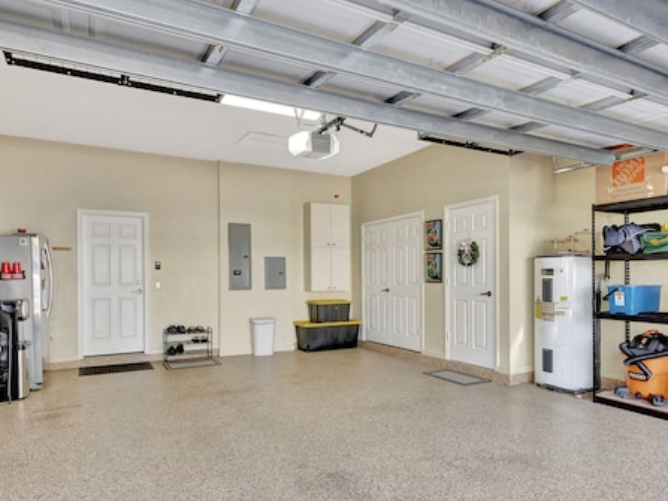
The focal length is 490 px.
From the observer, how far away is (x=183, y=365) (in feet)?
21.5

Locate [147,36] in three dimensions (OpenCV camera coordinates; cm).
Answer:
(-98, -111, 262)

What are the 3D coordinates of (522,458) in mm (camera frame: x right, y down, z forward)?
(1284, 1418, 3271)

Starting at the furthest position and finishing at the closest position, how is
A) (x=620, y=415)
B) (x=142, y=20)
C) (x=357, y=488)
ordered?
(x=620, y=415), (x=357, y=488), (x=142, y=20)

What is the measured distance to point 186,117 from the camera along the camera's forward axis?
213 inches

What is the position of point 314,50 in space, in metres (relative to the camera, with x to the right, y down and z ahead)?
(-0.10, -1.03, 2.60)

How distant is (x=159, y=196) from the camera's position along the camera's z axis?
7094 millimetres

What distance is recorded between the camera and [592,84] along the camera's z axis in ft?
10.7

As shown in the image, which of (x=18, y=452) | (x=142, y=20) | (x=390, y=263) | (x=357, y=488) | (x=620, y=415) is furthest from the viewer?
(x=390, y=263)

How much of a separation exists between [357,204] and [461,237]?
2.59 meters

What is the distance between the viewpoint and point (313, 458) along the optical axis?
10.8 ft

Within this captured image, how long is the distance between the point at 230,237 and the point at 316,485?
5.14 m

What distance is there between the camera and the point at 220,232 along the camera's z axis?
293 inches

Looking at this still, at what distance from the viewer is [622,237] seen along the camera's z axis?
181 inches

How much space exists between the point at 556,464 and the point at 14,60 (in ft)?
13.7

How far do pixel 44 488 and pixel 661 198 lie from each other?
525 centimetres

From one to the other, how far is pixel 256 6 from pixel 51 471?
9.94 ft

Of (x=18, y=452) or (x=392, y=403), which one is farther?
(x=392, y=403)

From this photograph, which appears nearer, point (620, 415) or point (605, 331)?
point (620, 415)

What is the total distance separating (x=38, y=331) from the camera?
542 centimetres

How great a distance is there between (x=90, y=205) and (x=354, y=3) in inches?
218

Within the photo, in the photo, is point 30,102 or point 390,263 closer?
point 30,102

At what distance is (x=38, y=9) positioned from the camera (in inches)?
93.1
